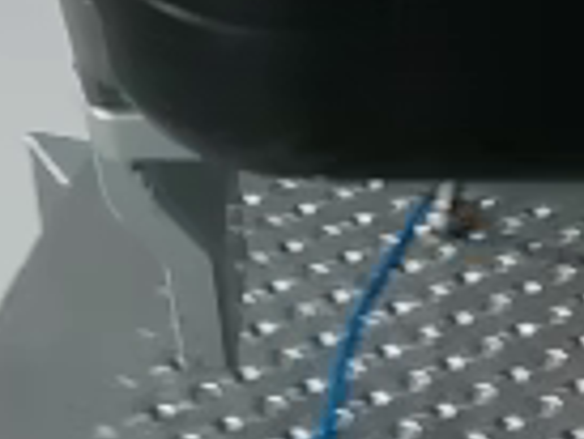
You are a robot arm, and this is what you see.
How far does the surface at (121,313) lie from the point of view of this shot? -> 0.412 m
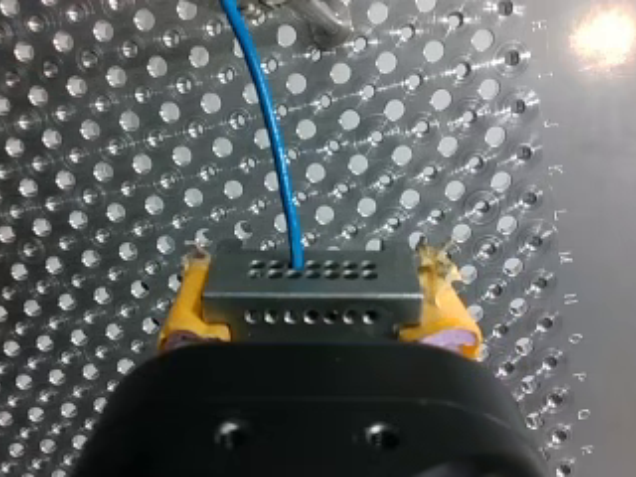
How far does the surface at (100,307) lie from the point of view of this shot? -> 0.306 m
